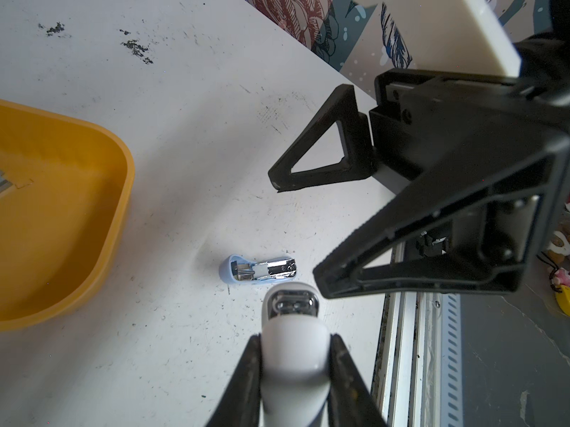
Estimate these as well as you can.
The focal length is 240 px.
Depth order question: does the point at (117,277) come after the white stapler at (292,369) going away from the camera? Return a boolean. True
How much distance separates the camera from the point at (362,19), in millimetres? ~494 mm.
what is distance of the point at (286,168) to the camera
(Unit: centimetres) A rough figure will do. ~17 cm.
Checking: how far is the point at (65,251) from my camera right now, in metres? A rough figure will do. ~0.24 m.
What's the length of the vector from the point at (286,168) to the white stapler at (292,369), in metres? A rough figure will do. ~0.12 m.
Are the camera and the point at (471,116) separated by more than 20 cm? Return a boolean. False
